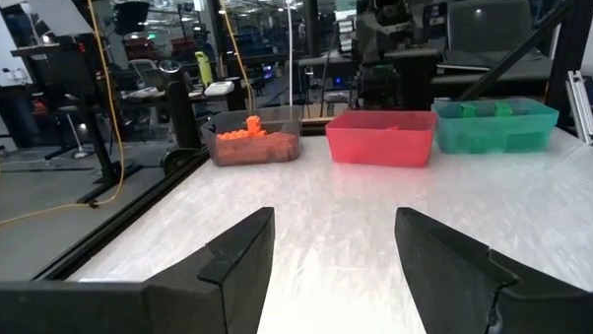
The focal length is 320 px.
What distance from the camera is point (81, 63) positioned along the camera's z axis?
2.088 meters

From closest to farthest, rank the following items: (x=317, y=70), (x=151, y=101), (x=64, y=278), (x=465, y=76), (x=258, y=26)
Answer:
(x=64, y=278)
(x=465, y=76)
(x=317, y=70)
(x=151, y=101)
(x=258, y=26)

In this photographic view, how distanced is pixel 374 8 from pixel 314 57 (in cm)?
59.2

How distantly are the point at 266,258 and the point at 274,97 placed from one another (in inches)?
135.98

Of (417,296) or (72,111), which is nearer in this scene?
(417,296)

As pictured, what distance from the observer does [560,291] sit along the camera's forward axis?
0.179 ft

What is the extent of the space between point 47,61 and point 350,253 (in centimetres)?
264.4

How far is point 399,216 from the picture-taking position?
0.104 m

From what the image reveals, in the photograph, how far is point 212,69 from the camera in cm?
244.5

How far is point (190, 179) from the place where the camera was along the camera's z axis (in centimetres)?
60.6

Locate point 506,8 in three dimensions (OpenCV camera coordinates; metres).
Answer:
(0.969, -0.731, 1.450)

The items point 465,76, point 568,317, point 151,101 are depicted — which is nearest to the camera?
point 568,317

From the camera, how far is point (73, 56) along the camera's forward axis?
6.839ft

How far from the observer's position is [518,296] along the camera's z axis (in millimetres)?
53

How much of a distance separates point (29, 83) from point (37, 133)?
1.199 metres

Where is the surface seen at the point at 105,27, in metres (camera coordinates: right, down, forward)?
(-1.751, -1.285, 2.932)

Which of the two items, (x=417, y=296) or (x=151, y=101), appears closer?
(x=417, y=296)

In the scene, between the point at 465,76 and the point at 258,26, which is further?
the point at 258,26

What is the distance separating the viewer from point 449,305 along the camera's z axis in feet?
0.236

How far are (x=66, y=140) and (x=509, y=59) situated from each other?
4.219 m

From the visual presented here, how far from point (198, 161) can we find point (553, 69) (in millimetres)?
728

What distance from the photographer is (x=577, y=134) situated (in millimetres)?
577

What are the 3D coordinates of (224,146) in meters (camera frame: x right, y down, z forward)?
(-0.141, -0.040, 0.626)
